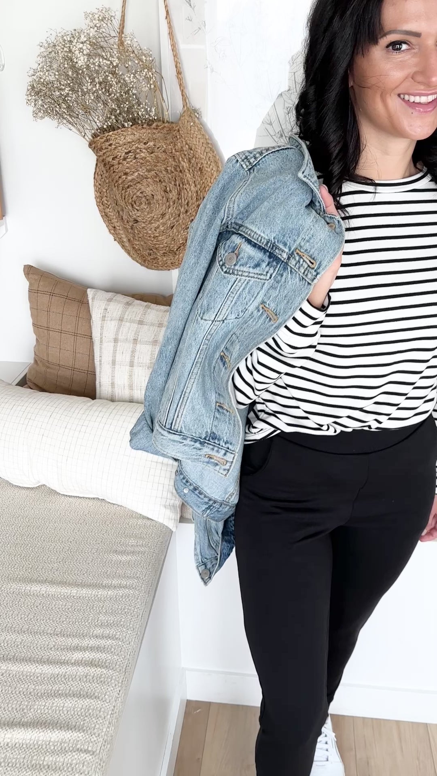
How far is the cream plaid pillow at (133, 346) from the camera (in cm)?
169.5
